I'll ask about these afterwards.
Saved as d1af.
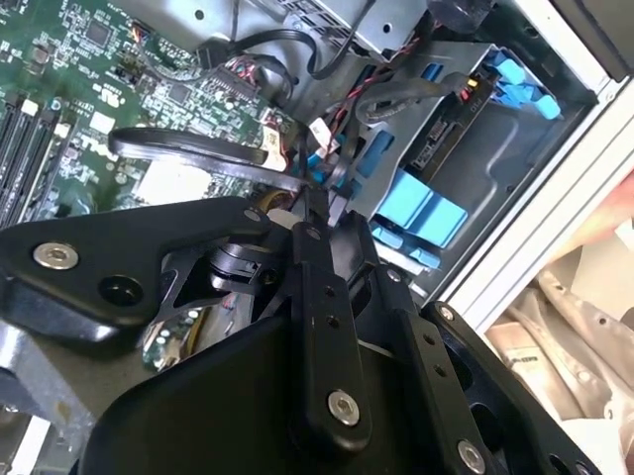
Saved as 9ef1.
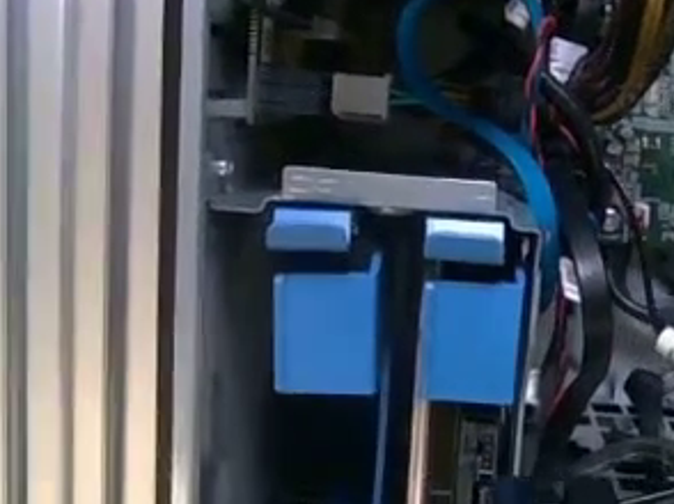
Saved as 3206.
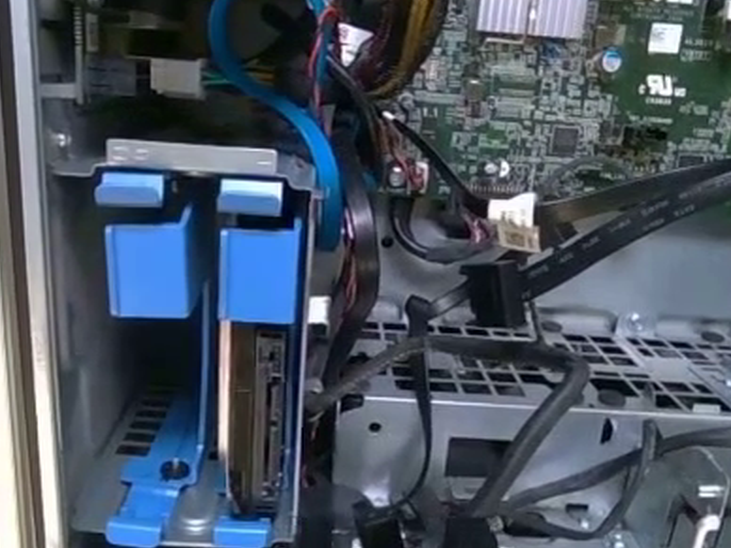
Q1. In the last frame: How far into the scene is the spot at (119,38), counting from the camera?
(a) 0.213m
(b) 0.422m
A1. a

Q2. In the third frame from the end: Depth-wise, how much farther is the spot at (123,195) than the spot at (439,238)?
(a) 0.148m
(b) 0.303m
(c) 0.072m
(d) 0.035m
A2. c

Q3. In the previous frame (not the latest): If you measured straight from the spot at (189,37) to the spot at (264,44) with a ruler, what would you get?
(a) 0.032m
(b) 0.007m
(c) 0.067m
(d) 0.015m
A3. a

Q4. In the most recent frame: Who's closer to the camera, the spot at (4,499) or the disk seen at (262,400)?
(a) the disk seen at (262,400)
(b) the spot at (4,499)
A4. a

